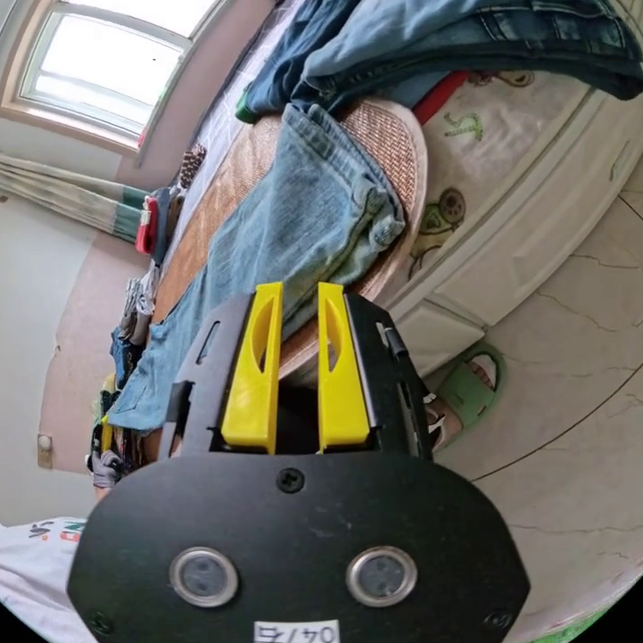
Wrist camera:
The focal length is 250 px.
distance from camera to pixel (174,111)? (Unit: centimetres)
roughly 180.2 cm
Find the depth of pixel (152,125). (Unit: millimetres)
roughly 1813 mm
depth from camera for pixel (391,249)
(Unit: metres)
roughly 0.217 m
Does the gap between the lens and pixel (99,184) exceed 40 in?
yes
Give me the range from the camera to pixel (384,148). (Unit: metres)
roughly 0.236 m
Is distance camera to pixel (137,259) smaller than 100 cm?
no
